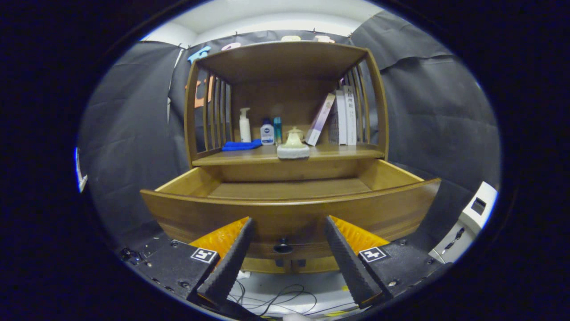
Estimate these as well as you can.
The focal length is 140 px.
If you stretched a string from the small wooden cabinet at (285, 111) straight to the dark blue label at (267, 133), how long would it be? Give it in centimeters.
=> 14.9 centimetres
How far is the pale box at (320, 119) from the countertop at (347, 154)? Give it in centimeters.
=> 22.0 centimetres
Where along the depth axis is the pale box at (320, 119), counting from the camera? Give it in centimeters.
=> 49.5 centimetres
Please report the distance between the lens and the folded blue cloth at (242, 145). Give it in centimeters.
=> 52.8 centimetres
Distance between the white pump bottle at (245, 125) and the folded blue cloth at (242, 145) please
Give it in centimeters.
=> 11.1 centimetres
